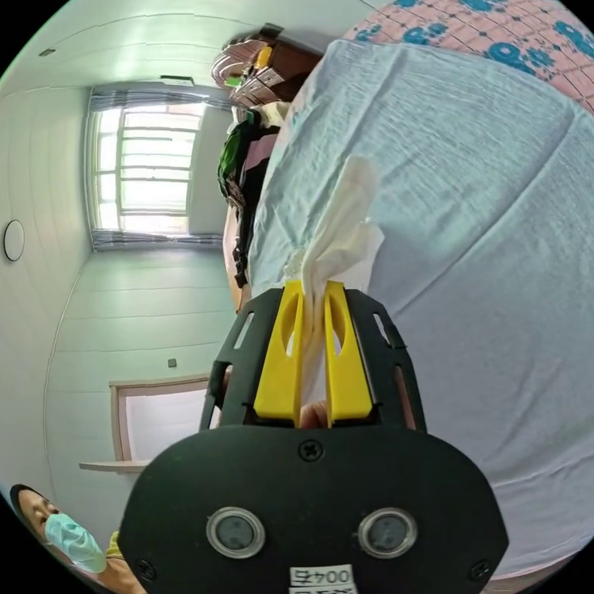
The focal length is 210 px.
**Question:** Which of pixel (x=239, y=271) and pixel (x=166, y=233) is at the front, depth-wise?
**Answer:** pixel (x=239, y=271)

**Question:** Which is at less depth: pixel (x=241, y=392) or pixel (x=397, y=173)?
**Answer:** pixel (x=241, y=392)

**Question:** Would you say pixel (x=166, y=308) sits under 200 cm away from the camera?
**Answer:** no

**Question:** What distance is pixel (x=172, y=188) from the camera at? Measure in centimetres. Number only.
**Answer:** 273

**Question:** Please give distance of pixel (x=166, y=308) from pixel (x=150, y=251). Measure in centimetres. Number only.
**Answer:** 126

